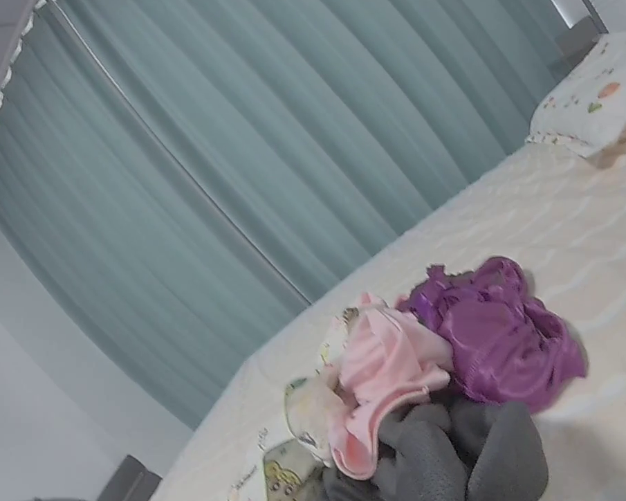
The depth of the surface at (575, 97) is 0.66 metres.
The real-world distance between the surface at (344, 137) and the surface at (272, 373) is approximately 1.03 metres.
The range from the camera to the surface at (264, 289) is 2.00 metres.
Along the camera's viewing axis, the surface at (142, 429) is 2.47 metres out.
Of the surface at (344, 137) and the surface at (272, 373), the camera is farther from the surface at (344, 137).
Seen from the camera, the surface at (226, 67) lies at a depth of 1.66 metres.
